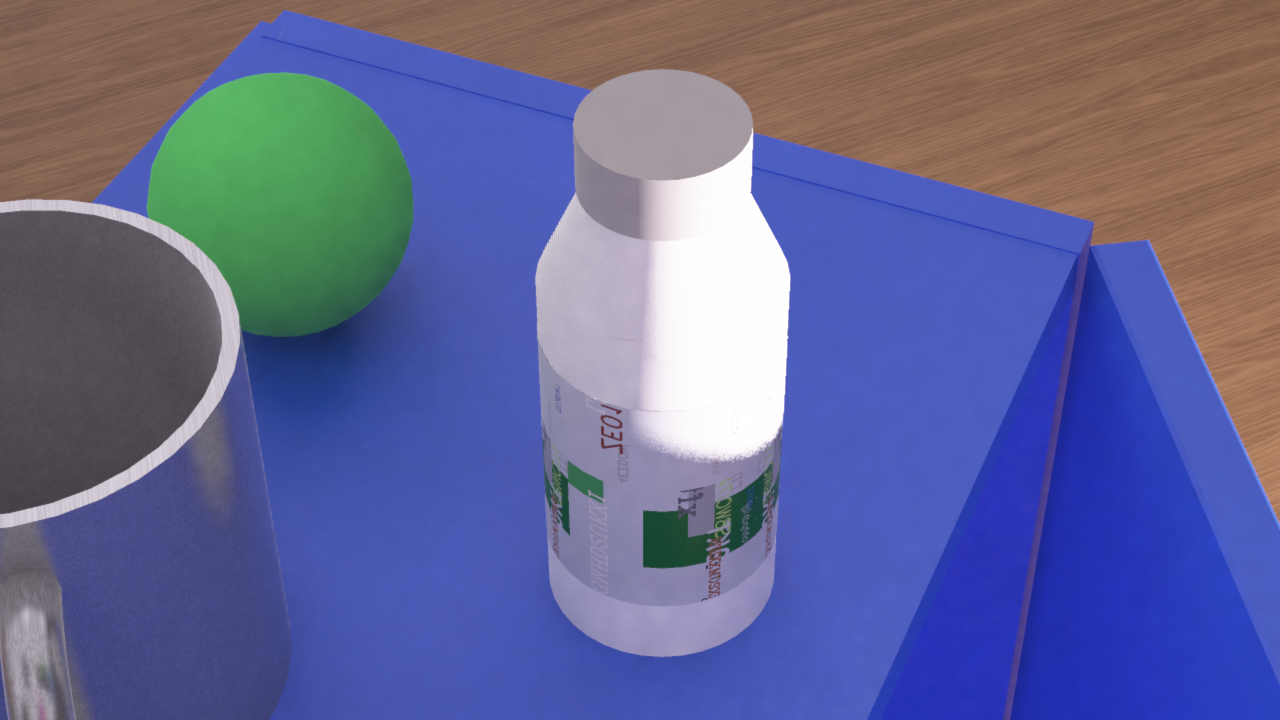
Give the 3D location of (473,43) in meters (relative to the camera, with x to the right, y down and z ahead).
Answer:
(-0.111, -0.212, 1.578)

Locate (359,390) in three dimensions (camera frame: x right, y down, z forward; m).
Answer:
(-0.060, 0.007, 0.508)

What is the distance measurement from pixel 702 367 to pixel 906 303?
0.442 ft

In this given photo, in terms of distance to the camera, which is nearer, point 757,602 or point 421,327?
point 757,602

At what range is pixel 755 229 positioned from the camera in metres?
0.404

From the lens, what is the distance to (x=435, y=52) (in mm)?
595

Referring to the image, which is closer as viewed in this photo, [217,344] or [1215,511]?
[217,344]

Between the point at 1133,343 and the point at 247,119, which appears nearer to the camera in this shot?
the point at 247,119

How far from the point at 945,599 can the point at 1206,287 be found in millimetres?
813

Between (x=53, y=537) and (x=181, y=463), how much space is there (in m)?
0.024

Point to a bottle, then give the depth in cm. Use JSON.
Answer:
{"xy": [662, 370], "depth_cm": 40.1}

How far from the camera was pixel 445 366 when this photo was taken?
20.19 inches

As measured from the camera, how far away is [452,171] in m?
0.561

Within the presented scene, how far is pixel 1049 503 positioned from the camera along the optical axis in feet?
1.967

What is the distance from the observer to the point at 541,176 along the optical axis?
560mm

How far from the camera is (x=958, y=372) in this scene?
1.676 ft

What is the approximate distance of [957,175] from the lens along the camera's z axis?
1.475 meters

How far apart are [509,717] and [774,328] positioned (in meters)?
0.094
